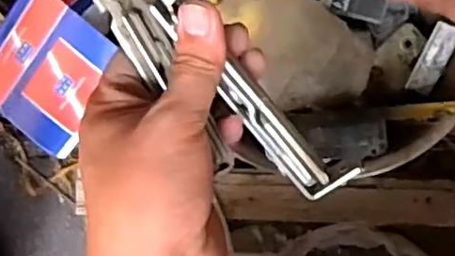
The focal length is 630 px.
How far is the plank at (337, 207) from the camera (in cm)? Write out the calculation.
Opposite edges: (218, 194), (454, 204)
True span ≈ 30.6 cm
Span in pixels = √((454 - 218)² + (204 - 194)²) = 236 px
Distance = focal length · true span / span in pixels = 630 · 30.6 / 236 = 81.7 cm
